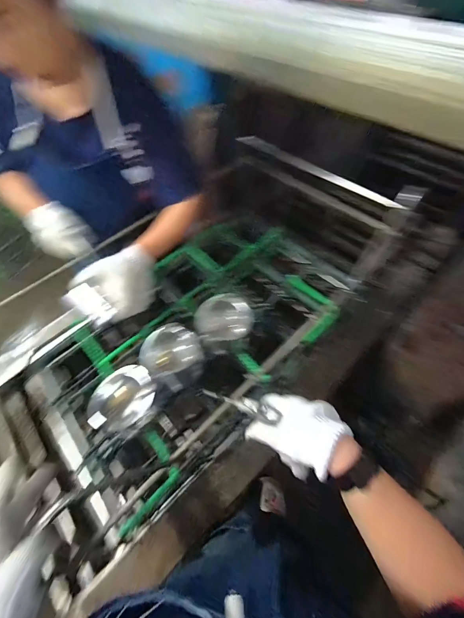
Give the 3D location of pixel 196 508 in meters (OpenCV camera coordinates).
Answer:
(-0.073, 0.406, 0.585)

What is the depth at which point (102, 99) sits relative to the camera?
515 millimetres

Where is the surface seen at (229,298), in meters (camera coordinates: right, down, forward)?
(-0.006, -0.029, 0.668)

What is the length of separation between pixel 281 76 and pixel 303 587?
3.457 ft

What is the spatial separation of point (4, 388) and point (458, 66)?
1.35 m

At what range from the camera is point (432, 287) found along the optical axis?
0.68 meters

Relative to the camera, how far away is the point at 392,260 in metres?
0.76

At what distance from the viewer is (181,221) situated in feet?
2.18

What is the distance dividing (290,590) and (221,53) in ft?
3.54

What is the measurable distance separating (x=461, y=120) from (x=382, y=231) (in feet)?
0.90

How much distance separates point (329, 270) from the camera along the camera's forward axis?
34.24 inches

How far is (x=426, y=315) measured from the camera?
2.277ft

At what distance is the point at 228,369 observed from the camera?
2.504 ft

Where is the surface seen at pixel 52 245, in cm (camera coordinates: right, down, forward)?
(-41.4, -14.9, 61.9)

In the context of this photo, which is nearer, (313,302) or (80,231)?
(80,231)

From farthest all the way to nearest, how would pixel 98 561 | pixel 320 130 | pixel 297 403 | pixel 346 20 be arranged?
pixel 320 130, pixel 346 20, pixel 98 561, pixel 297 403

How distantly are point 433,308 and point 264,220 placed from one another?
531mm

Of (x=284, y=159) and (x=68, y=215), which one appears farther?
(x=284, y=159)

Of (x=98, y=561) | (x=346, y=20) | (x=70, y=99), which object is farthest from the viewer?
(x=346, y=20)

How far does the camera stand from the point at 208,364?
76.0 cm

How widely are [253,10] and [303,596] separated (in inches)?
43.37

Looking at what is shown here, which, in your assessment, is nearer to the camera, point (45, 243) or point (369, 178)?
point (45, 243)

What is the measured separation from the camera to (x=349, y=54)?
0.66m
